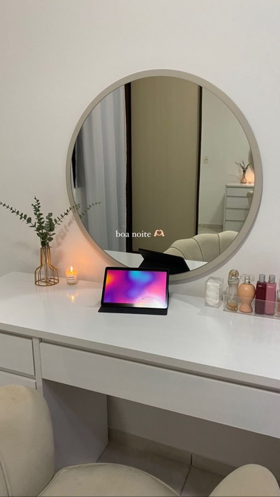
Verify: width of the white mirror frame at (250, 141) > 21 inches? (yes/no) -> yes
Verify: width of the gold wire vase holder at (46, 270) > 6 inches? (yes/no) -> no
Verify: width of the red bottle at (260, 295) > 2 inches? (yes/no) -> no
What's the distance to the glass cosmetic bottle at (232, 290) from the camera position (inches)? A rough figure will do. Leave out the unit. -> 85
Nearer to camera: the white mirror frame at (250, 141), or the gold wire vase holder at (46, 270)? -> white mirror frame
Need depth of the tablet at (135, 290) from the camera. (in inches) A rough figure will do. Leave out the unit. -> 88
